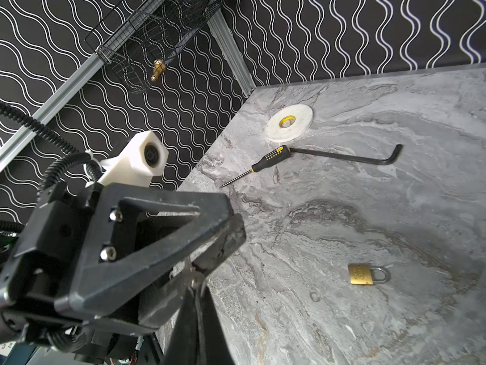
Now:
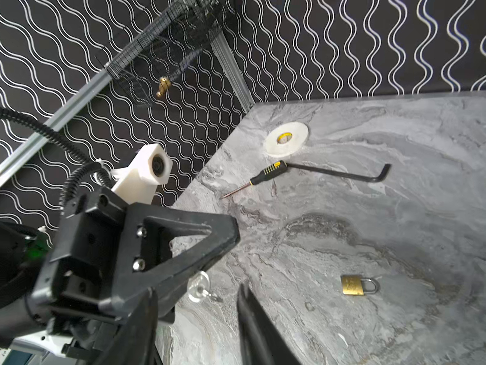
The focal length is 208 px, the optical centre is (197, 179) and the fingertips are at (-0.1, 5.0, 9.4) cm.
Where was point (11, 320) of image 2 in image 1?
out of view
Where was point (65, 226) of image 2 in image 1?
[36, 216]
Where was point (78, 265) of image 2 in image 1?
[47, 261]
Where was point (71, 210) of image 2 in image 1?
[45, 199]
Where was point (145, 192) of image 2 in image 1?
[138, 182]
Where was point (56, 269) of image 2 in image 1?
[17, 266]
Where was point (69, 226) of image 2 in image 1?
[39, 216]
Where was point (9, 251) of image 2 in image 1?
out of view
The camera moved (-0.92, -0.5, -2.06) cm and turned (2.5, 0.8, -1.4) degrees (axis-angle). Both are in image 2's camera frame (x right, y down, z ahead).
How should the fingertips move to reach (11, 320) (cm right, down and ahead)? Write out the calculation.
In image 1: out of view, so can't triangulate
Depth by eye ≈ 14.2 cm
Right of the camera ≈ -12.7 cm
Down from the camera ≈ 9.0 cm
From the fingertips = (right, down, depth) - fingertips = (-12.7, 9.0, 14.2) - (-0.1, 5.0, 9.4) = (-12.6, 4.0, 4.8) cm
Is that point where the fingertips would close? no
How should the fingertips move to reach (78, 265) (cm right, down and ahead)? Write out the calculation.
In image 1: (47, 261)
Lens distortion: small
Corrected for the turn = (47, 261) rotated by (-2.5, -0.8, 1.4) degrees = (38, 269)
Shift in x = 38 - 78 = -40 px
Pixels from centre = 38 - 197 = -159 px
Depth = (focal length · move right - pixels from centre · move ahead) / shift = (208 · (-0.92) - (-159) · (-2.06)) / (-40) = (-191.36 - 327.54) / (-40) = -518.9 / (-40) = 13.0 cm
Right of the camera ≈ -7.5 cm
Down from the camera ≈ 5.0 cm
From the fingertips = (right, down, depth) - fingertips = (-7.5, 5.0, 13.0) - (-0.1, 5.0, 9.4) = (-7.4, 0.0, 3.6) cm
Is that point where the fingertips would close? no
